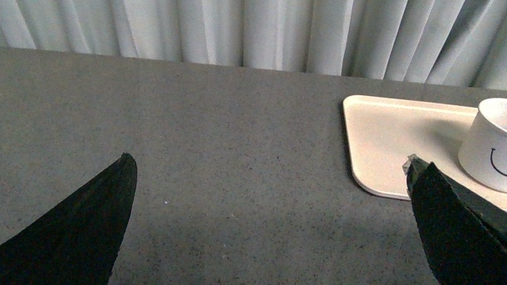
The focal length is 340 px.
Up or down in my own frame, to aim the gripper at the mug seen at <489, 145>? down
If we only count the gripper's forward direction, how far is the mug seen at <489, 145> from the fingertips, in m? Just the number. 0.230
